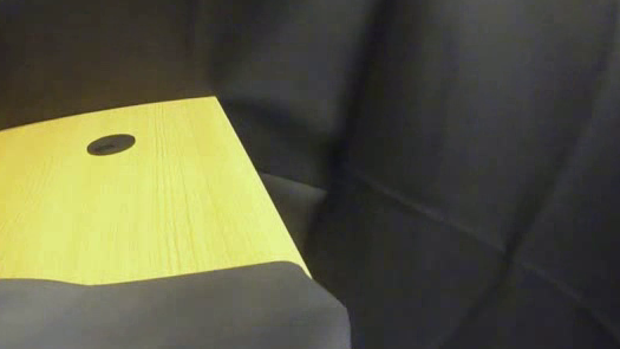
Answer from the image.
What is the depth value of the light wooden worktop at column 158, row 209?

It's 26.9 centimetres away.

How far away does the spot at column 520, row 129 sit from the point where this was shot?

Somewhere near 33.2 centimetres.

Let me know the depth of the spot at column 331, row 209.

53.3 centimetres from the camera.

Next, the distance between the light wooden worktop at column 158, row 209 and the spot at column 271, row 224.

They're about 8.7 centimetres apart.

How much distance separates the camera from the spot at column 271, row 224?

That's 26.5 centimetres.

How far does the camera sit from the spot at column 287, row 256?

That's 23.7 centimetres.

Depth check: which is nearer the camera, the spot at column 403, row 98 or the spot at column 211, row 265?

The nearer one is the spot at column 211, row 265.

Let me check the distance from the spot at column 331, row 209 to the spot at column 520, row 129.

About 29.1 centimetres.

